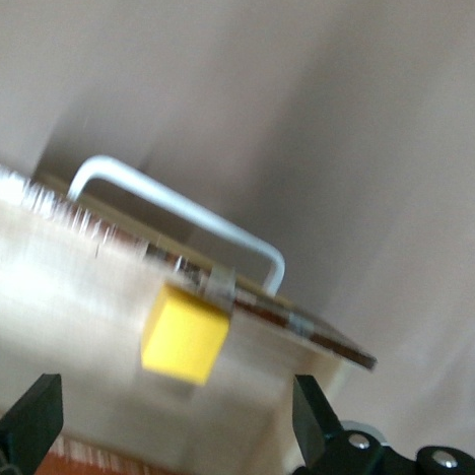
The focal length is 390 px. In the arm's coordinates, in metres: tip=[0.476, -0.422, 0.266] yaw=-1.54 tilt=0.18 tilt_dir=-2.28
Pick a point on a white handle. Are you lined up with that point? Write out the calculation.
White handle: at (104, 167)
Going straight down, the gripper lands at: (164, 283)
Error right in the picture ≈ -0.040 m
Error up in the picture ≈ 0.084 m
Picture right, in the arm's axes = (cos(yaw), sin(yaw)) = (cos(-1.54), sin(-1.54)) = (0.031, -1.000)
Picture up, in the arm's axes = (-sin(yaw), cos(yaw)) = (1.000, 0.031)
Move = error right · picture right + error up · picture up = -0.040 · (0.031, -1.000) + 0.084 · (1.000, 0.031) = (0.083, 0.043) m
New position = tip + move = (0.476, -0.422) + (0.083, 0.043) = (0.559, -0.379) m
Length of the move = √(0.083² + 0.043²) = 0.093 m
Lined up (within 0.02 m)? 0.093 ≥ 0.02, so no
